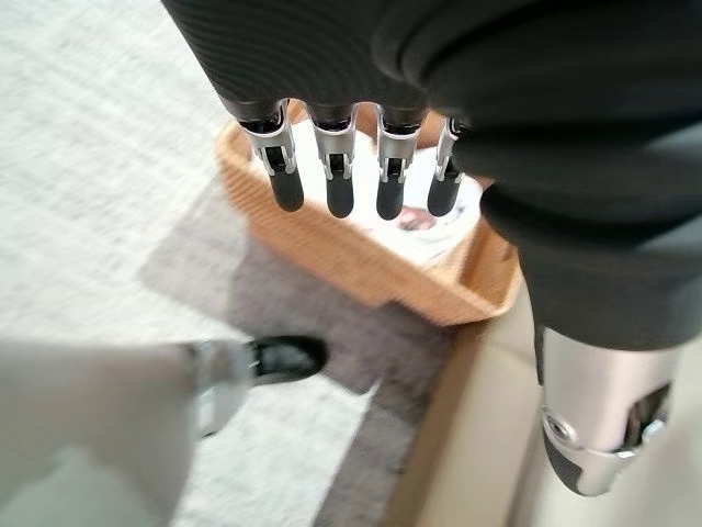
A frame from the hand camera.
Roughly how far is pixel (200, 270) from pixel (303, 492) in the actual scene?
~36.1 centimeters

Tell me how far it is between pixel (235, 204) and pixel (262, 178).
Around 10.5 centimeters, point to point.

i need the depth for pixel (480, 430)
About 35.1 centimeters from the camera.

